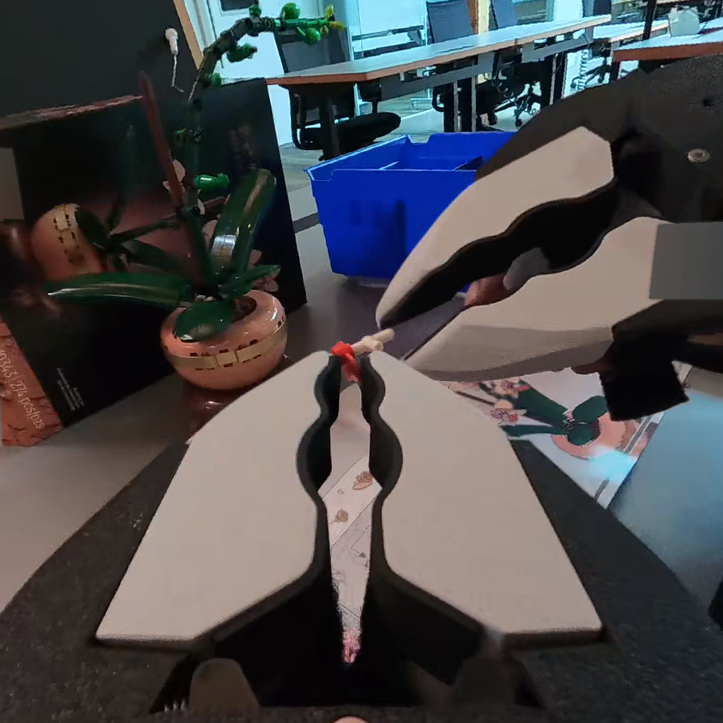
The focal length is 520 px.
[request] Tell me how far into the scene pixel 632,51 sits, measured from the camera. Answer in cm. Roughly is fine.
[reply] 158
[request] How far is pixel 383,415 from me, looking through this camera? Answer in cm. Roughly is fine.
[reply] 10
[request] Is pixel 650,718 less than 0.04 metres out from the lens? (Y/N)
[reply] N
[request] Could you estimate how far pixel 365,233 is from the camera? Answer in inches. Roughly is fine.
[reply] 19
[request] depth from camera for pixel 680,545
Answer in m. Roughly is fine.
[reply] 0.23
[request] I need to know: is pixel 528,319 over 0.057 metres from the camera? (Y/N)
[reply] Y
